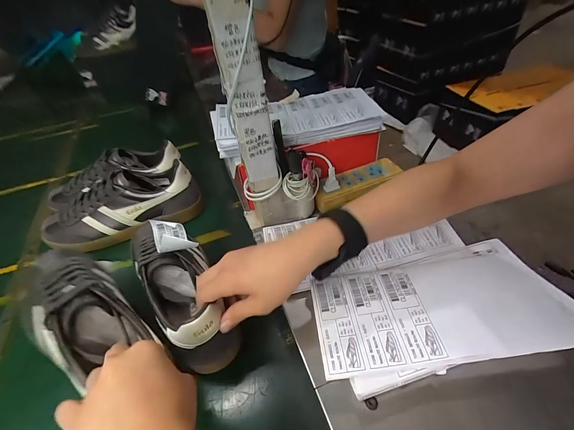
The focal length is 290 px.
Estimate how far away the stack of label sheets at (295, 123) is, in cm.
48.1
